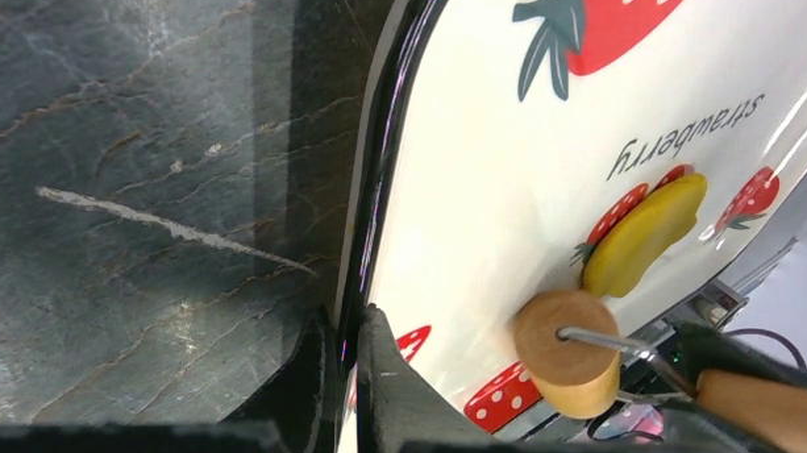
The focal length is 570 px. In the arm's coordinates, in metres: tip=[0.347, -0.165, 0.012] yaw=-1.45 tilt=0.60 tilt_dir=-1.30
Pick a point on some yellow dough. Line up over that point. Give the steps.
Yellow dough: pixel (660, 221)
Spot straight below the gripper: (337, 304)
Error right in the picture: about 0.162 m
Error up in the picture: about -0.050 m (measured parallel to the ground, though from here the point appears above the landing spot)
Picture right, in the arm's axes = (cos(yaw), sin(yaw)) = (cos(-1.45), sin(-1.45)) = (0.121, -0.993)
Picture up, in the arm's axes = (-sin(yaw), cos(yaw)) = (0.993, 0.121)
Move = error right * picture right + error up * picture up = 0.162 * (0.121, -0.993) + (-0.050) * (0.993, 0.121) = (-0.030, -0.167) m
Target = tip + move = (0.347, -0.165) + (-0.030, -0.167) = (0.317, -0.332) m
Distance to move = sqrt((-0.030)^2 + (-0.167)^2) = 0.170 m
Lined up before moving (within 0.02 m)? 0.170 >= 0.02, so no
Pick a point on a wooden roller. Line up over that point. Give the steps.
Wooden roller: pixel (574, 366)
Spot straight below the gripper: (337, 304)
Error right in the picture: about 0.091 m
Error up in the picture: about -0.074 m
Picture right, in the arm's axes = (cos(yaw), sin(yaw)) = (cos(-1.45), sin(-1.45)) = (0.121, -0.993)
Picture up, in the arm's axes = (-sin(yaw), cos(yaw)) = (0.993, 0.121)
Move = error right * picture right + error up * picture up = 0.091 * (0.121, -0.993) + (-0.074) * (0.993, 0.121) = (-0.062, -0.099) m
Target = tip + move = (0.347, -0.165) + (-0.062, -0.099) = (0.285, -0.264) m
Distance to move = sqrt((-0.062)^2 + (-0.099)^2) = 0.117 m
Lined up before moving (within 0.02 m)? 0.117 >= 0.02, so no
